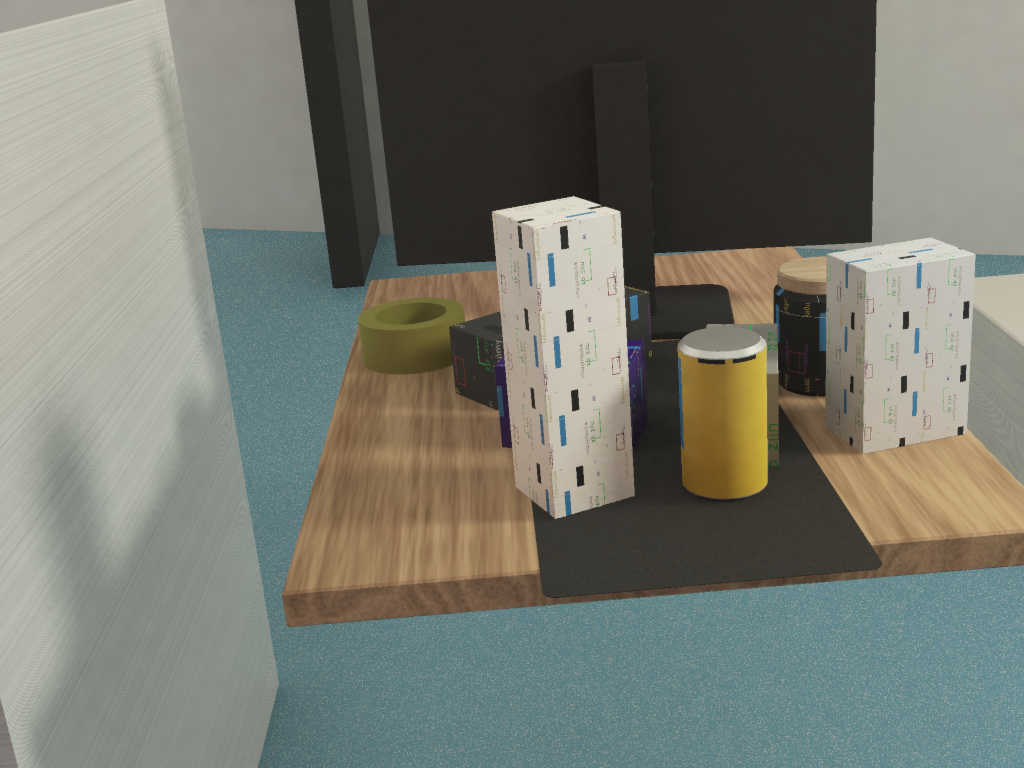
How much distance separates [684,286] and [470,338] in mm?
387

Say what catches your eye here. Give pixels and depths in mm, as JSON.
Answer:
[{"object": "can", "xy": [723, 413], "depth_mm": 941}]

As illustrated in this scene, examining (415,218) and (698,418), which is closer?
(698,418)

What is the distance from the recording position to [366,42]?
4316 millimetres

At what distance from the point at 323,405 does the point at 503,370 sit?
194.2cm

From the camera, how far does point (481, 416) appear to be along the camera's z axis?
117.8cm

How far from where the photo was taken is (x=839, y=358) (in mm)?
1043

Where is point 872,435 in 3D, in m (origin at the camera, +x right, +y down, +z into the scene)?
(0.293, 0.042, 1.029)

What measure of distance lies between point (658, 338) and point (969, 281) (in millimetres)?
395

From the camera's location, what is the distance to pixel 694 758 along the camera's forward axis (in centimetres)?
164.2

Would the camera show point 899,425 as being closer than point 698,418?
No

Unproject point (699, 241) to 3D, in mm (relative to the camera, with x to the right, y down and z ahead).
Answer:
(204, -155, 1380)

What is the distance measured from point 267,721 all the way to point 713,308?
2.899 ft

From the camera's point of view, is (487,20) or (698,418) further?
(487,20)

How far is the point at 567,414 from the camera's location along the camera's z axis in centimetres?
94.2

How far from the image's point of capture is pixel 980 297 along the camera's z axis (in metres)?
2.438

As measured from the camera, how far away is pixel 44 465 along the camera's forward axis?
1.027m

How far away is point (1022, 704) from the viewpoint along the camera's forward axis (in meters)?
1.694
